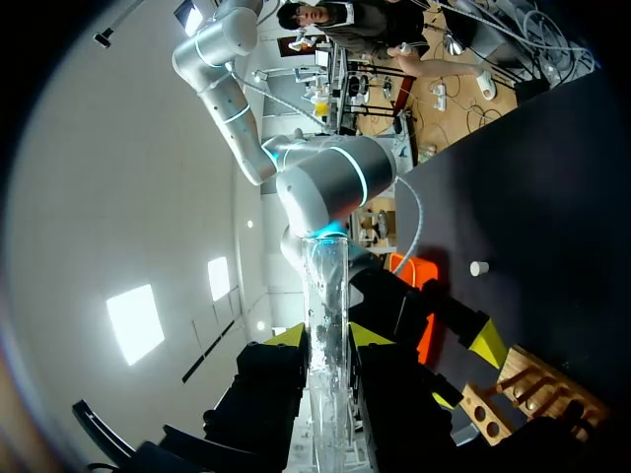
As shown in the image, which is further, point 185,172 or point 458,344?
point 185,172

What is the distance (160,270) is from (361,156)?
2.264 m

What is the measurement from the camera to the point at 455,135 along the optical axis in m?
1.161

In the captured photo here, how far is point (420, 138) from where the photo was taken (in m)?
1.699

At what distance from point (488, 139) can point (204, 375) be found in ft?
10.469

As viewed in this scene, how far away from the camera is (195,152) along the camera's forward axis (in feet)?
7.359

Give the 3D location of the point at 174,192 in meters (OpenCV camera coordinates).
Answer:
(-1.755, -0.627, 1.888)

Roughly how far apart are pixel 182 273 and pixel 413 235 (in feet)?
8.186

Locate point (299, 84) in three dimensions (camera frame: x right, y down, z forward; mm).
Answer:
(-796, -4784, 4748)

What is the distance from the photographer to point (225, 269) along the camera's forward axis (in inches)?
125.35

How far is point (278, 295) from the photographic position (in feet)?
17.770

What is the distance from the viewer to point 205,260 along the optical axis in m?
2.628

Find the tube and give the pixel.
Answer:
(325, 326)

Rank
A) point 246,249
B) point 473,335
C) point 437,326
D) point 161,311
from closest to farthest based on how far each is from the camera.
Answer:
point 473,335
point 437,326
point 161,311
point 246,249

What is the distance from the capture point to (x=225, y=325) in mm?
2967

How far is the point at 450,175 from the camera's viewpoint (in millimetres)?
333

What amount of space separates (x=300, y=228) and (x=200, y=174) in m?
2.959

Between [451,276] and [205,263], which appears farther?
[205,263]
